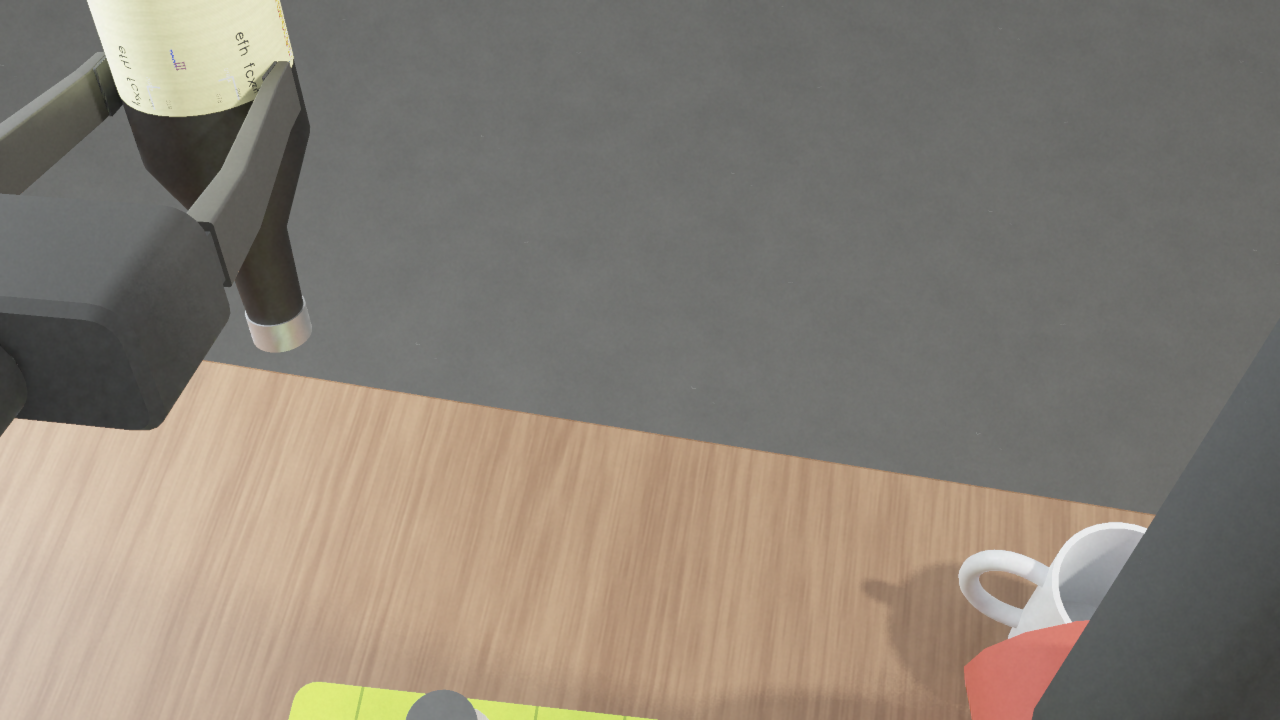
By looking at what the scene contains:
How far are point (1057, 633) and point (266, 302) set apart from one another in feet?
1.294

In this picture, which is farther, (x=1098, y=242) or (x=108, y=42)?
(x=1098, y=242)

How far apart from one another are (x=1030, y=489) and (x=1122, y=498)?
9.5 centimetres

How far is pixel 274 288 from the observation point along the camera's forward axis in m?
0.690

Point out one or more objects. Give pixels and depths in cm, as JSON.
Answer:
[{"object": "bottle", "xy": [197, 119], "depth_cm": 59.9}]

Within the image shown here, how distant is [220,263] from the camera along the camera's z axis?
52.5cm

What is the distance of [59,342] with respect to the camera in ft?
1.533

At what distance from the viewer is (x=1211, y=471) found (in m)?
0.357

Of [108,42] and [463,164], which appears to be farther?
[463,164]

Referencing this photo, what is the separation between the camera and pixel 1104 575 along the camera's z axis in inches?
28.11

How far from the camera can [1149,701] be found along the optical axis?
43.0 cm

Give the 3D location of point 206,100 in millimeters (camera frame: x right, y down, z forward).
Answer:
(-181, -108, 595)

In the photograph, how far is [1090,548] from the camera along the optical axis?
68.9 cm

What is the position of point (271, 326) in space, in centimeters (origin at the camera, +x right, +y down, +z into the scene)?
(-18.2, -1.7, 70.3)

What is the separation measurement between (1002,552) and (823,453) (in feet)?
2.718

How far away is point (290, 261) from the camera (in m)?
0.692

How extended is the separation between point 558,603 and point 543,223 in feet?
3.180

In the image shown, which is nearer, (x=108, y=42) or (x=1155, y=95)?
(x=108, y=42)
